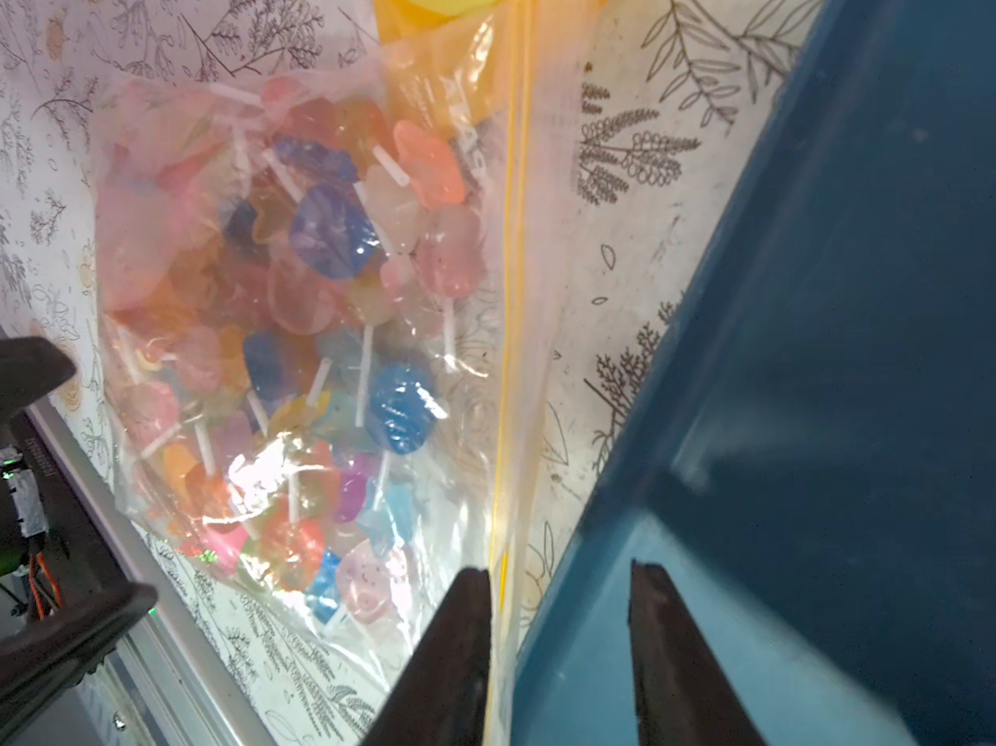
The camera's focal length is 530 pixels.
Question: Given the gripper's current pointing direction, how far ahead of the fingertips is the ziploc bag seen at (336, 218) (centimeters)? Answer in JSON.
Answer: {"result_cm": 6.9}

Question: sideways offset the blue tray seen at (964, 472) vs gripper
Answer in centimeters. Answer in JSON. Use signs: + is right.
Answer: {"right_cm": 6.6}

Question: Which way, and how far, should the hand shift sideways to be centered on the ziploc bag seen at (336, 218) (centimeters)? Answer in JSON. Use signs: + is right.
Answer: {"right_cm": -5.8}

